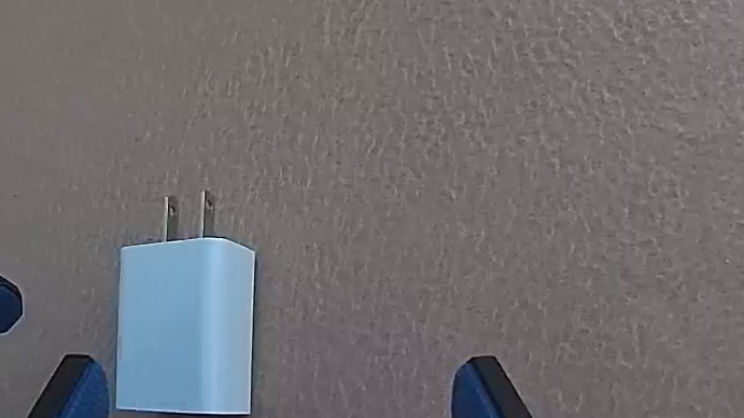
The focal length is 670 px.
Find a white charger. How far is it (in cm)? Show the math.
Position in the image: (186, 295)
Edge pixels: (119, 300), (252, 304)
Size in pixels = √((252 - 119)² + (304 - 300)²) = 133 px
True size ≈ 3.7 cm
Distance = focal length · true size / size in pixels = 670 · 3.7 / 133 = 18.6 cm
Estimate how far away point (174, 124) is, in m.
0.22
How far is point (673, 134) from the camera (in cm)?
14.7
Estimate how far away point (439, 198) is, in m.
0.17
